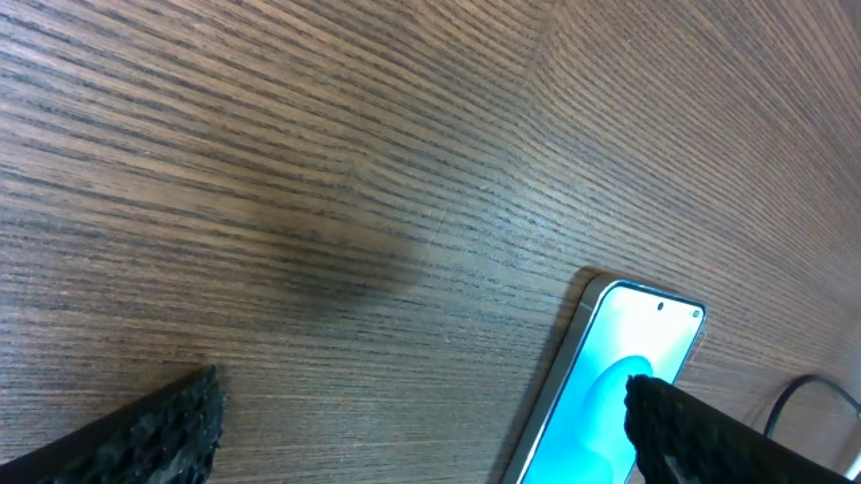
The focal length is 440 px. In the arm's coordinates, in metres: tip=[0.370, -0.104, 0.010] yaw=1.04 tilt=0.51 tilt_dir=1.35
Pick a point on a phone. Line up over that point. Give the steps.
Phone: at (635, 328)
Going straight down, the gripper lands at: (384, 344)
Gap right in the image ≈ 0.094 m
Gap up in the image ≈ -0.013 m (measured in the arm's xy plane; from this camera angle, the point appears above the landing spot)
Image right, in the arm's axes = (cos(yaw), sin(yaw)) = (cos(1.04), sin(1.04)) = (0.506, 0.862)
Image up, in the arm's axes = (-sin(yaw), cos(yaw)) = (-0.862, 0.506)
Move = gap right × image right + gap up × image up = 0.094 × (0.506, 0.862) + (-0.013) × (-0.862, 0.506) = (0.059, 0.074) m
Goal = tip + move = (0.370, -0.104) + (0.059, 0.074) = (0.429, -0.030) m
Distance to move = √(0.059² + 0.074²) = 0.095 m
Lined up before the move (within 0.02 m)? 0.095 ≥ 0.02, so no
